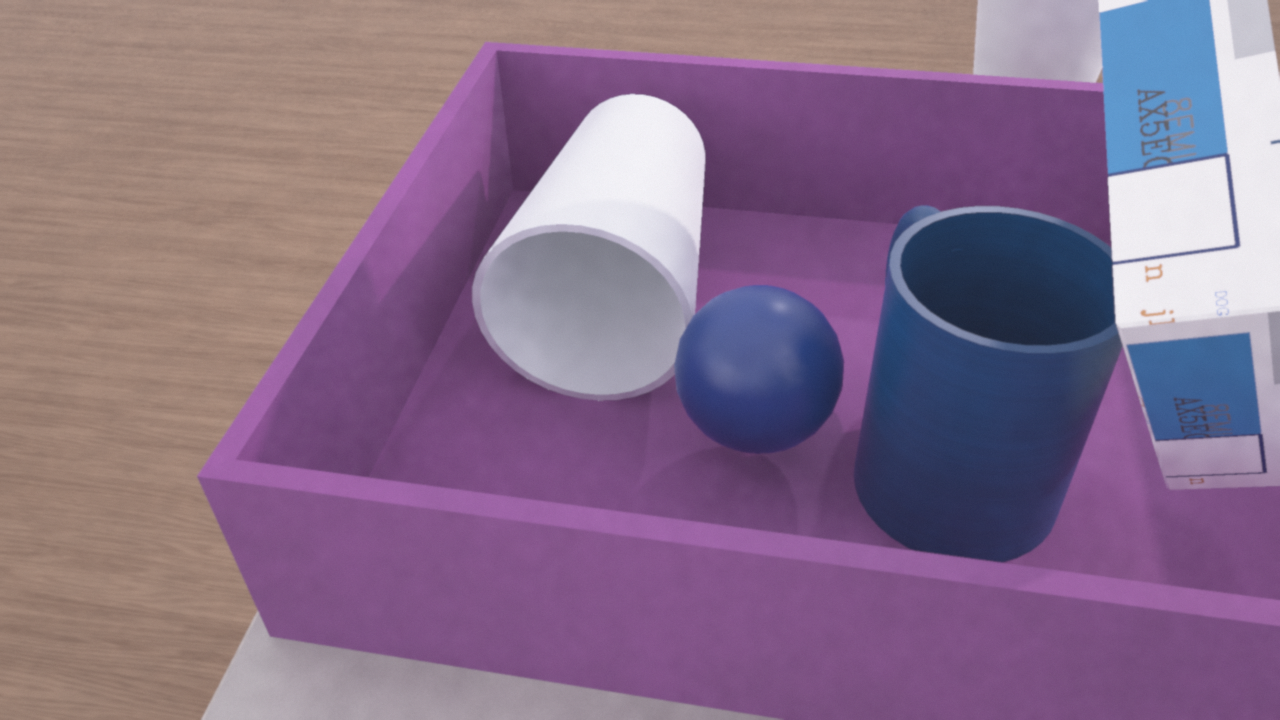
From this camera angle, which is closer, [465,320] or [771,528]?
[771,528]

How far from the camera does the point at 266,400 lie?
299mm

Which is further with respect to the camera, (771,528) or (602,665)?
(771,528)

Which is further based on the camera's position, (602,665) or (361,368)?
(361,368)

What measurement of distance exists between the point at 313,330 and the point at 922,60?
8.333 feet

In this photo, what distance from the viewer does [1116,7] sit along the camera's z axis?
276mm

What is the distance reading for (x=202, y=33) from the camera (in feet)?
9.24

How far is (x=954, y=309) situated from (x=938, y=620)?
12.8 cm

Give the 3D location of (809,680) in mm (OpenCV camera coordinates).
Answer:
(46, 88, 288)

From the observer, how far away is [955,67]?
101.77 inches

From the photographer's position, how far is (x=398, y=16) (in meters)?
2.87

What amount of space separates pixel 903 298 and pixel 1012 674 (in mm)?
104

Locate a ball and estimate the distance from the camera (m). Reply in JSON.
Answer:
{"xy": [759, 369], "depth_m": 0.326}

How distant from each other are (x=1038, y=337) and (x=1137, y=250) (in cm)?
10.9

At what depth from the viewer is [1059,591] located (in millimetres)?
246

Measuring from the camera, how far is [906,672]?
27.7 centimetres

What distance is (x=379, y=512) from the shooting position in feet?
0.90

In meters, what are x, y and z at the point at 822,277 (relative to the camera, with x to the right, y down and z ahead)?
(0.079, -0.036, 0.453)
